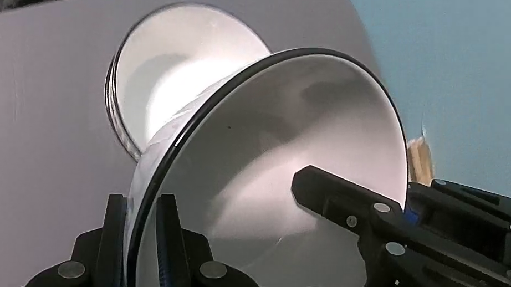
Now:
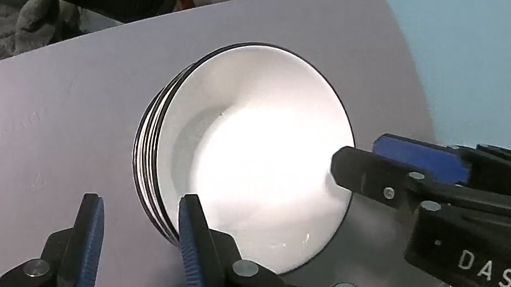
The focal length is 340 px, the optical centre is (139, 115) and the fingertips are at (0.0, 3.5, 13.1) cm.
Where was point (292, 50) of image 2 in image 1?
[258, 32]
